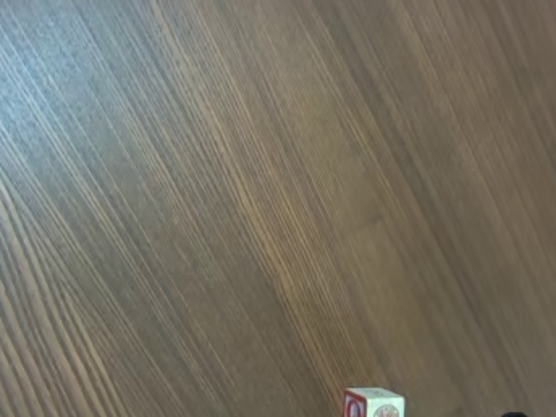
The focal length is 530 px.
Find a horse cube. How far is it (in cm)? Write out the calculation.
Pixel: (375, 408)
Edges: (345, 416), (403, 416)
Size in pixels = 403 - 345 = 58 px
True size ≈ 3.9 cm
Distance from the camera = focal length * true size / size in pixels = 530 * 3.9 / 58 = 35.6 cm
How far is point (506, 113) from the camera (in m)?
0.433
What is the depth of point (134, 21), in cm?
32.7
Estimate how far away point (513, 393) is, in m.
0.433
